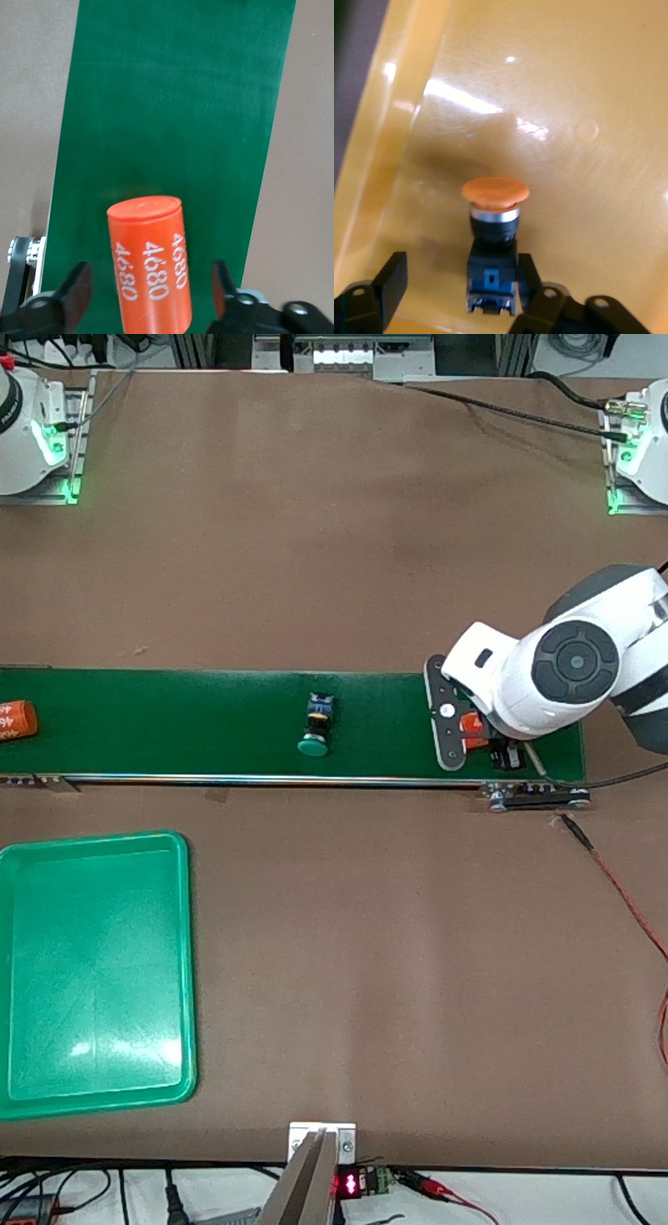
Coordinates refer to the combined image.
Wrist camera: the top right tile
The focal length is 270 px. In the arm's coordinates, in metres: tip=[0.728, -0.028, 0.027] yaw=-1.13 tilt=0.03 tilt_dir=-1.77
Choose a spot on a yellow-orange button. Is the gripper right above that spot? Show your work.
Yellow-orange button: at (494, 229)
Where the gripper would land: (464, 265)
Offset right in the image ≈ 0.018 m
Offset up in the image ≈ 0.027 m
Image right, in the arm's axes = (cos(yaw), sin(yaw)) = (cos(-1.13), sin(-1.13)) = (0.427, -0.904)
Image up, in the arm's axes = (-sin(yaw), cos(yaw)) = (0.904, 0.427)
Move = offset right * image right + offset up * image up = 0.018 * (0.427, -0.904) + 0.027 * (0.904, 0.427) = (0.032, -0.005) m
Target = tip + move = (0.728, -0.028) + (0.032, -0.005) = (0.760, -0.033) m
Distance to move = sqrt(0.032^2 + (-0.005)^2) = 0.032 m
Lined up (within 0.02 m)? 0.032 >= 0.02, so no
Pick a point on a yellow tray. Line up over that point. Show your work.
Yellow tray: at (591, 105)
Where the gripper would land: (464, 265)
Offset right in the image ≈ 0.084 m
Offset up in the image ≈ 0.096 m
Image right, in the arm's axes = (cos(yaw), sin(yaw)) = (cos(-1.13), sin(-1.13)) = (0.427, -0.904)
Image up, in the arm's axes = (-sin(yaw), cos(yaw)) = (0.904, 0.427)
Move = offset right * image right + offset up * image up = 0.084 * (0.427, -0.904) + 0.096 * (0.904, 0.427) = (0.123, -0.035) m
Target = tip + move = (0.728, -0.028) + (0.123, -0.035) = (0.851, -0.063) m
Distance to move = sqrt(0.123^2 + (-0.035)^2) = 0.128 m
Lined up already (within 0.02 m)? 0.128 >= 0.02, so no
